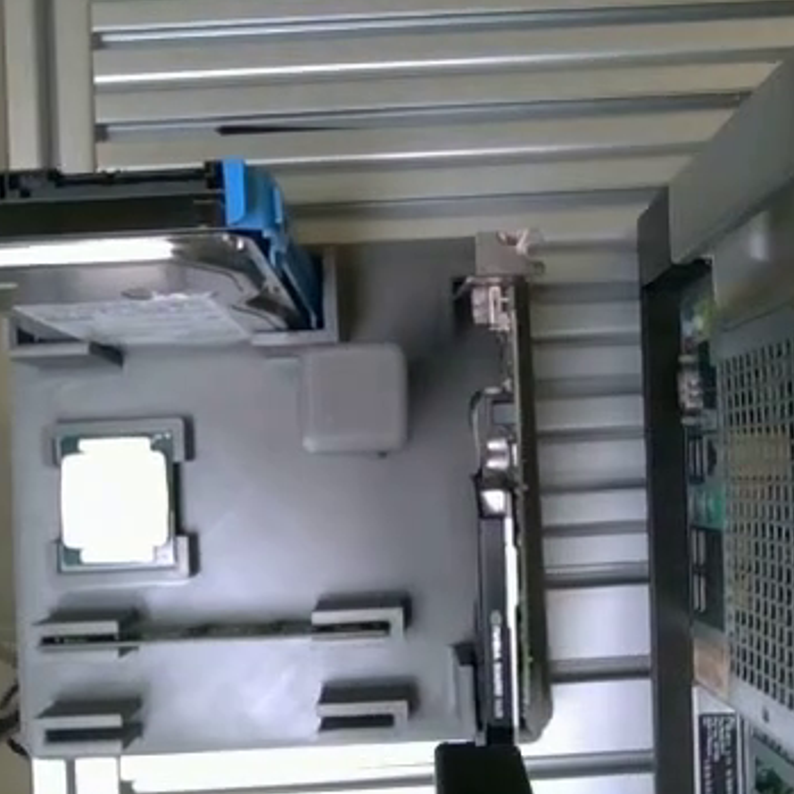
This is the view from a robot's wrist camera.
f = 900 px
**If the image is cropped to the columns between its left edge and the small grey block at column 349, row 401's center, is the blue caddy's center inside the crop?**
yes

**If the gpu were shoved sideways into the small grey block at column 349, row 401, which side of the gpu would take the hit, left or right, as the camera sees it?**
left

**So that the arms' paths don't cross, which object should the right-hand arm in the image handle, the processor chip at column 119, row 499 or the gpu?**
the gpu

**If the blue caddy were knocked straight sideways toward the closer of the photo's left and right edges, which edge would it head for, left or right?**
left

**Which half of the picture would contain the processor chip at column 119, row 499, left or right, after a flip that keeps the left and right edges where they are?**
left

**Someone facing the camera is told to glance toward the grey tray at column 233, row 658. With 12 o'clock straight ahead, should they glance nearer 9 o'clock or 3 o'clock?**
3 o'clock

